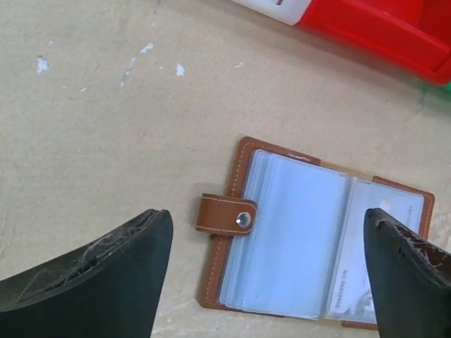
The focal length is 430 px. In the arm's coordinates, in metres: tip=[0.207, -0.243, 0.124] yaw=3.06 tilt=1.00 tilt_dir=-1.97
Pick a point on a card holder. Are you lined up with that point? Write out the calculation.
Card holder: pixel (298, 248)
Spot straight below the gripper: (188, 206)
Gap right in the image: about 0.066 m
Gap up in the image: about -0.027 m
Image right, in the arm's axes = (cos(yaw), sin(yaw)) = (cos(3.06), sin(3.06)) = (-0.997, 0.082)
Image up, in the arm's axes = (-sin(yaw), cos(yaw)) = (-0.082, -0.997)
Move = gap right * image right + gap up * image up = 0.066 * (-0.997, 0.082) + (-0.027) * (-0.082, -0.997) = (-0.064, 0.032) m
Target = tip + move = (0.207, -0.243) + (-0.064, 0.032) = (0.143, -0.211) m
Length of the move = sqrt((-0.064)^2 + 0.032^2) = 0.072 m
Lined up (within 0.02 m)? 0.072 >= 0.02, so no
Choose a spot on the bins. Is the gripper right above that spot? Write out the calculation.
Bins: pixel (387, 39)
Spot straight below the gripper: (188, 206)
Gap right in the image: about 0.111 m
Gap up in the image: about 0.103 m
Image right, in the arm's axes = (cos(yaw), sin(yaw)) = (cos(3.06), sin(3.06)) = (-0.997, 0.082)
Image up, in the arm's axes = (-sin(yaw), cos(yaw)) = (-0.082, -0.997)
Move = gap right * image right + gap up * image up = 0.111 * (-0.997, 0.082) + 0.103 * (-0.082, -0.997) = (-0.119, -0.094) m
Target = tip + move = (0.207, -0.243) + (-0.119, -0.094) = (0.088, -0.337) m
Length of the move = sqrt((-0.119)^2 + (-0.094)^2) = 0.152 m
Lined up (within 0.02 m)? 0.152 >= 0.02, so no
